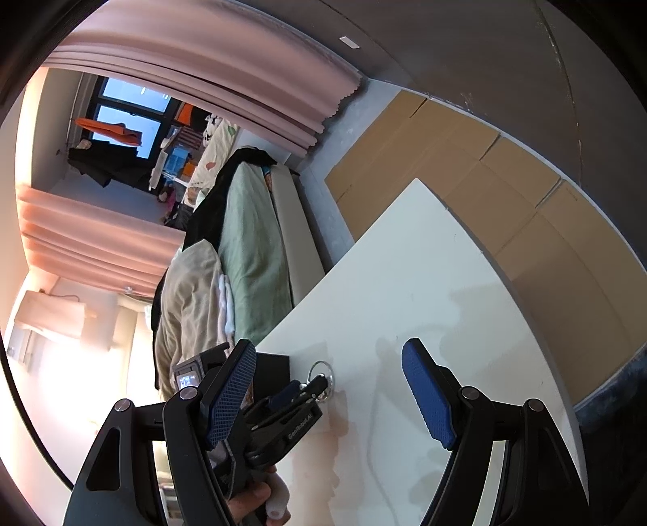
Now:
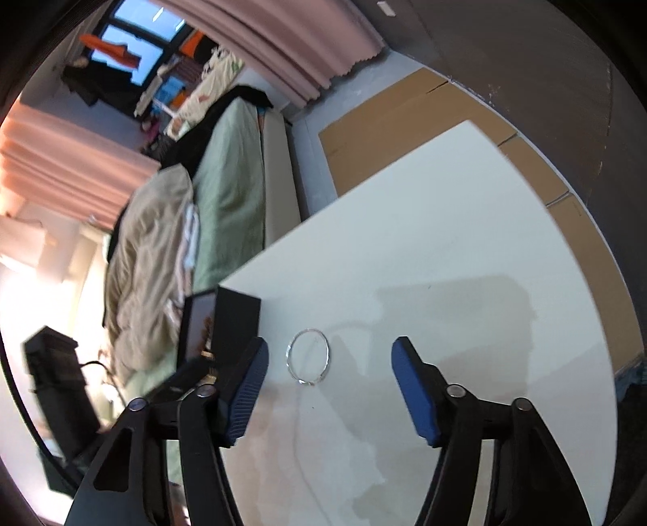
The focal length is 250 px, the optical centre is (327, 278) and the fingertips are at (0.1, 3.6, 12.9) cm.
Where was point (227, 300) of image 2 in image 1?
[263, 361]
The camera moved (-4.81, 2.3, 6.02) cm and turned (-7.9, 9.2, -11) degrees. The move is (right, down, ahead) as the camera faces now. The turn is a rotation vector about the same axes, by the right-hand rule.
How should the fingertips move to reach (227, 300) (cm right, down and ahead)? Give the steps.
Match in image 1: (263, 361)
Lens distortion: too large to triangulate
Estimated depth: about 23.4 cm
Right of the camera: about -9.9 cm
Down from the camera: about 2.2 cm
Offset = (right, down, depth) - fingertips = (-9.9, 2.2, 23.4) - (0.1, 3.6, 12.9) = (-10.0, -1.4, 10.5) cm
Between the fingers? no
